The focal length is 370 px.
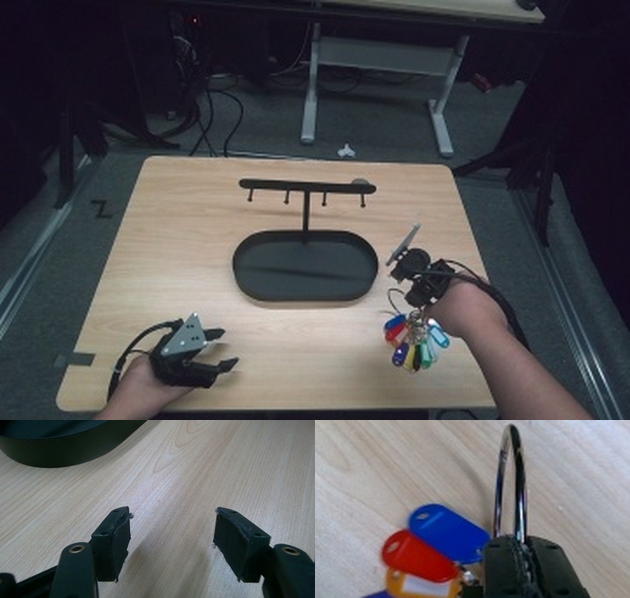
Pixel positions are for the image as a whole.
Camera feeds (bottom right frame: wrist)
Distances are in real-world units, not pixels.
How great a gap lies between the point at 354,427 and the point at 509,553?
111 mm

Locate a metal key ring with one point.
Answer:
(509, 479)

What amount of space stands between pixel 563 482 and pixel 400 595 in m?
0.10

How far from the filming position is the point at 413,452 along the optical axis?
0.19 m

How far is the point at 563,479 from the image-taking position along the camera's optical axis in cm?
19.5

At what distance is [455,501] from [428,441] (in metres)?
0.03

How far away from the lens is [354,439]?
0.18 metres

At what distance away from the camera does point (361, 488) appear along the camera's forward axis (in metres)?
0.18

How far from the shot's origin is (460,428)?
0.616 feet

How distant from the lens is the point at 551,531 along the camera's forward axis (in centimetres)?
19.7

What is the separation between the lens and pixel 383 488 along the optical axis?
0.19 metres

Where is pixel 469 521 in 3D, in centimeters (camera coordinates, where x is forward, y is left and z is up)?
(18.6, 0.1, -0.7)

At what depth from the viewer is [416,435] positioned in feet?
0.61

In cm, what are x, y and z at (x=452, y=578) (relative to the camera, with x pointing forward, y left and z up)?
(18.3, 1.0, -3.5)

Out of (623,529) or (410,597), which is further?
(623,529)

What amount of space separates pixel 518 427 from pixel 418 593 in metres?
0.10
